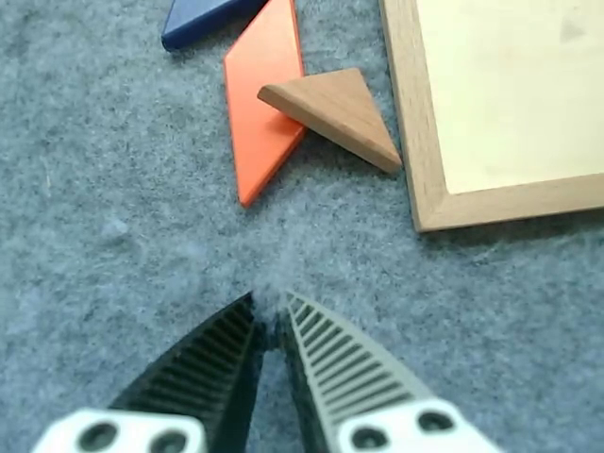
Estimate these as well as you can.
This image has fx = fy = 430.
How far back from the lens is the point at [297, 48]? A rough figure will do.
The depth is 13cm.

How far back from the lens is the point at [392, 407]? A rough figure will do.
The depth is 8cm.

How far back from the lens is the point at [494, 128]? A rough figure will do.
The depth is 13cm.

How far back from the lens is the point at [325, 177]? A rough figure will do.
The depth is 14cm.

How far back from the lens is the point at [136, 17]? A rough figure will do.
The depth is 15cm.

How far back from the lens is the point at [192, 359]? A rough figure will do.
The depth is 10cm.

